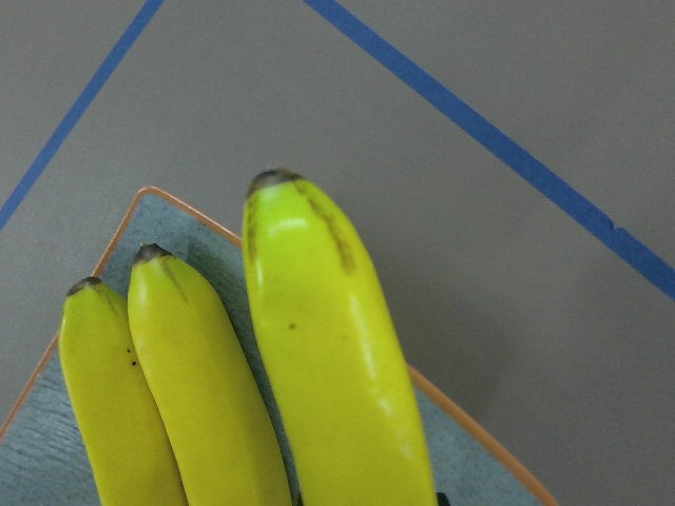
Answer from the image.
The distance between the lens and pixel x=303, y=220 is 13.1 centimeters.
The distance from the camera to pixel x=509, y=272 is 22.8 centimeters.
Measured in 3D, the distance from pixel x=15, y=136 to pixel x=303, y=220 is 28.8 centimeters.
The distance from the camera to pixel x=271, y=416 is 20.4 centimeters.
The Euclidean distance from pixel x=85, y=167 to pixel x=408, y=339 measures 22.4 centimeters.
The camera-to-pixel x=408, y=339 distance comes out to 24.1 centimeters.
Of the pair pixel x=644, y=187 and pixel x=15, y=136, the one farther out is pixel x=15, y=136.
